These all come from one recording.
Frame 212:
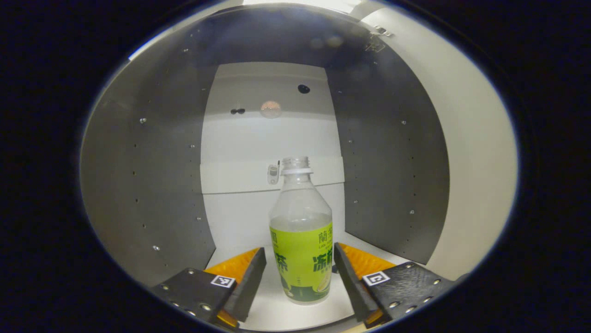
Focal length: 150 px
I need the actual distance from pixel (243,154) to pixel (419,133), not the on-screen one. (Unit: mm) approx. 352 mm
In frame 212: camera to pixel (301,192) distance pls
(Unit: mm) approx. 125 mm
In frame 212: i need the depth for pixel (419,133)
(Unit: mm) approx. 157 mm
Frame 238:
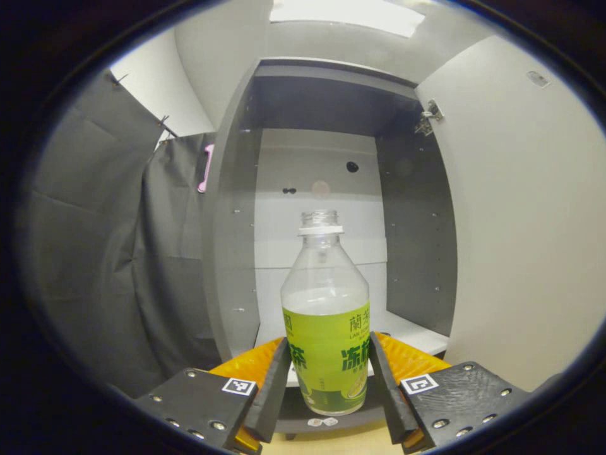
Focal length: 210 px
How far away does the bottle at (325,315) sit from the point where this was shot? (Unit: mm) approx. 100 mm
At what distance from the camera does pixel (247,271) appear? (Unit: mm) approx. 402 mm
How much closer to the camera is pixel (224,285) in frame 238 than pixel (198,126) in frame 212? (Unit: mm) 46 mm
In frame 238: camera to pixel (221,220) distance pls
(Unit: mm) approx. 243 mm
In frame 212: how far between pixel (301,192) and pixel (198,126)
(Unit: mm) approx. 316 mm
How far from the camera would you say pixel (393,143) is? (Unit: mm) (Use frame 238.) approx. 472 mm
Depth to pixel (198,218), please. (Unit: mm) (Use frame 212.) approx. 247 mm
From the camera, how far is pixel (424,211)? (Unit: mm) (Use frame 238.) approx. 368 mm
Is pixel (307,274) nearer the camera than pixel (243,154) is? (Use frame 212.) yes
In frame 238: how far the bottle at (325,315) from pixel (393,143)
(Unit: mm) approx. 543 mm
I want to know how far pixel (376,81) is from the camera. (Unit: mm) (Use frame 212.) approx. 214 mm
